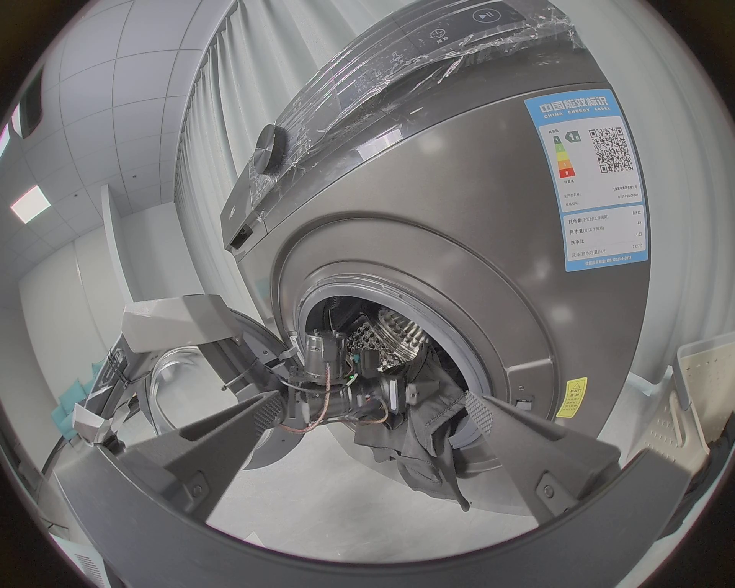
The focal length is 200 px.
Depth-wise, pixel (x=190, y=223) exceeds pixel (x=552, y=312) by 205.6cm.
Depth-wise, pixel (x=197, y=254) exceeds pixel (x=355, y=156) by 227.9cm.
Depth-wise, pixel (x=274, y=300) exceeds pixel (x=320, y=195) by 17.0cm.
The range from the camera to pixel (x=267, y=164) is 17.8cm.
